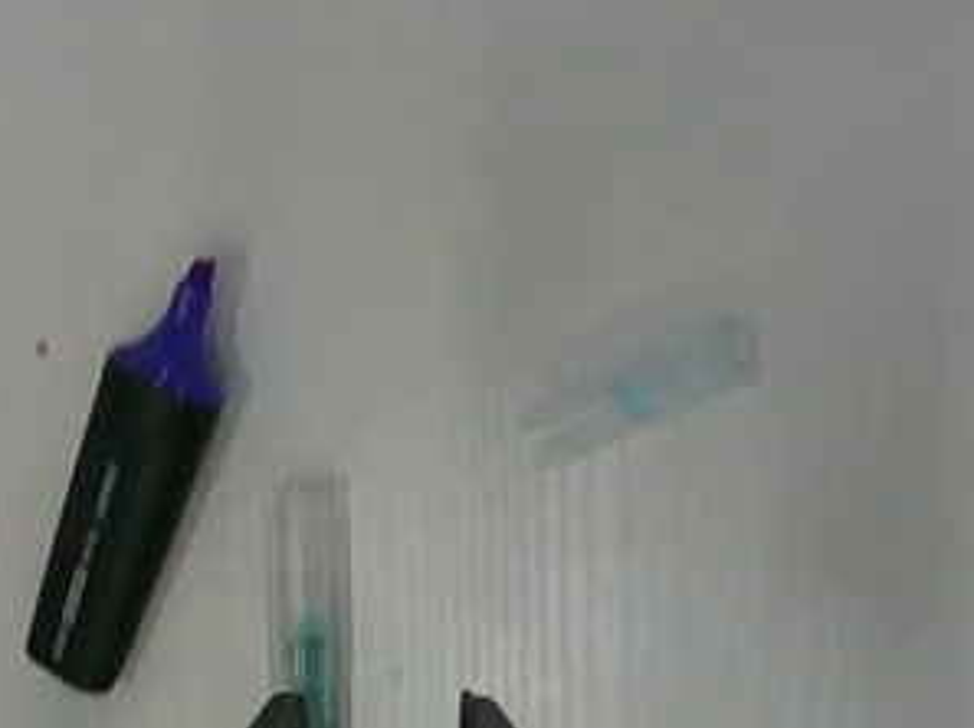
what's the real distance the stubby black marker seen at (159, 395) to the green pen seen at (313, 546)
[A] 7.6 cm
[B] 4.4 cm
[B]
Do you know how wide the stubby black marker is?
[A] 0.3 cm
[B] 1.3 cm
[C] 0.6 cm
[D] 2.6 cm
[D]
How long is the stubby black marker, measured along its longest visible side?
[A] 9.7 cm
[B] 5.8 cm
[A]
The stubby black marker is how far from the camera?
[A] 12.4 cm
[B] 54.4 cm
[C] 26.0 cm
[C]
